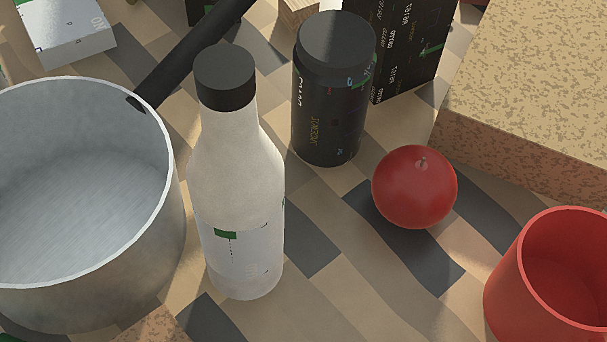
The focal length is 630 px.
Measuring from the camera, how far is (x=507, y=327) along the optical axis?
0.449 m

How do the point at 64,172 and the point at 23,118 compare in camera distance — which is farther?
the point at 64,172

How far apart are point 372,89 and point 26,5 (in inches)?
13.52

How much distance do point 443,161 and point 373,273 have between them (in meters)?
0.104

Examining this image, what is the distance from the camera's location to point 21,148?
51.0 centimetres

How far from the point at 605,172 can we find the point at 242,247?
288mm

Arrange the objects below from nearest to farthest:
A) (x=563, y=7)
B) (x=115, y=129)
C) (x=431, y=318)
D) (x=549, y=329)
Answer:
(x=549, y=329)
(x=431, y=318)
(x=115, y=129)
(x=563, y=7)

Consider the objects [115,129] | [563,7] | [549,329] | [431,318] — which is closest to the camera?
[549,329]

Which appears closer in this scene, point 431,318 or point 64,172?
point 431,318

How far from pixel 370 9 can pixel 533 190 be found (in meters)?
0.208

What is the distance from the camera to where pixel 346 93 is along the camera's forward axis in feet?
1.509

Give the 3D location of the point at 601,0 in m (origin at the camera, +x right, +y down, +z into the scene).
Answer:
(0.279, -0.160, 0.587)

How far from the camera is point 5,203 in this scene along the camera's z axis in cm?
51.5

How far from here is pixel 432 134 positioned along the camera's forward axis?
1.782 feet

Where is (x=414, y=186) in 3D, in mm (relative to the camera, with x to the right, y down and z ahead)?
(83, 11, 472)

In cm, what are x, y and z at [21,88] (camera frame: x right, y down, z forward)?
(-21.0, -6.1, 46.7)

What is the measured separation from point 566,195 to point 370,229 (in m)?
0.167

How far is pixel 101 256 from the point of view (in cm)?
49.2

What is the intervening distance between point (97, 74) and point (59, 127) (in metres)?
0.100

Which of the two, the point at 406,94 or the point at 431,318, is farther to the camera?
the point at 406,94

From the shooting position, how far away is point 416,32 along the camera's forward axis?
529mm

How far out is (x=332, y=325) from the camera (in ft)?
1.551

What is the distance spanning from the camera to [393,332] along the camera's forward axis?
472 millimetres
